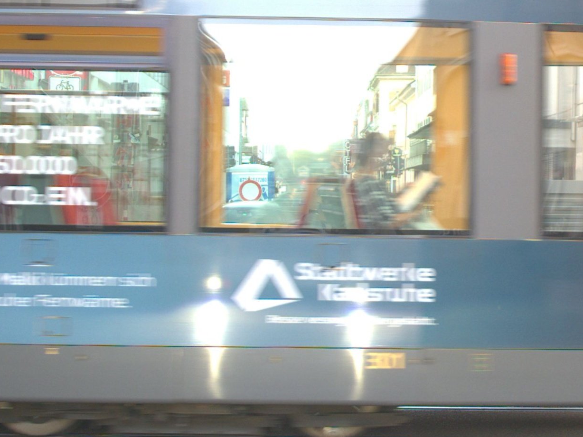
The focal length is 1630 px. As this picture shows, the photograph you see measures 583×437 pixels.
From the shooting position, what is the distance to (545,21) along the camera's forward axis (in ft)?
31.2

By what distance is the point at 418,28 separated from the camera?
9.46 metres

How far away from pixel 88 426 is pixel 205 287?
124 cm

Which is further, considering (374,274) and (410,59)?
(410,59)

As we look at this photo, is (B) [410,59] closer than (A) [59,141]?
No

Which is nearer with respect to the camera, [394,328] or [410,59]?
[394,328]

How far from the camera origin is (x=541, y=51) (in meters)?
9.55

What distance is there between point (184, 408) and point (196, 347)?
1.85 feet

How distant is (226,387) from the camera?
31.2ft

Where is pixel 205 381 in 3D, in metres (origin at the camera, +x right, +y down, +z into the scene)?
(-0.50, 0.94, 9.46)

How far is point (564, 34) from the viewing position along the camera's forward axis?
375 inches

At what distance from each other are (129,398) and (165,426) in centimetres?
52

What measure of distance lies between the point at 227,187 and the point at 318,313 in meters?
0.90

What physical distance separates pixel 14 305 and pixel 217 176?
4.57ft

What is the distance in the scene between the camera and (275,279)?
947 centimetres

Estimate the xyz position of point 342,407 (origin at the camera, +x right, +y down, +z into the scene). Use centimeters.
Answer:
(30, 110, 951)

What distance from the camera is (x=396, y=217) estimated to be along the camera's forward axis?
31.4 feet

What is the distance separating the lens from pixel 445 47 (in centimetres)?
1173

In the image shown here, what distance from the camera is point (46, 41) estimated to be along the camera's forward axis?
11753mm

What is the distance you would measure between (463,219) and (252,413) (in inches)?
67.1

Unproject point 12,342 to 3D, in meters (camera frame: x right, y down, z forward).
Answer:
(-1.61, 0.71, 9.46)
